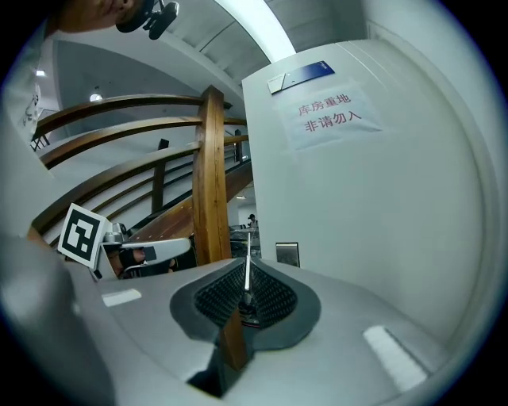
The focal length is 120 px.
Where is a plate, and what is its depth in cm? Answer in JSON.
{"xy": [286, 254], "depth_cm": 34.9}
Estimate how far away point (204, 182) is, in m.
0.619
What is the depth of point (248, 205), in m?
2.535
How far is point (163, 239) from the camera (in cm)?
50.9
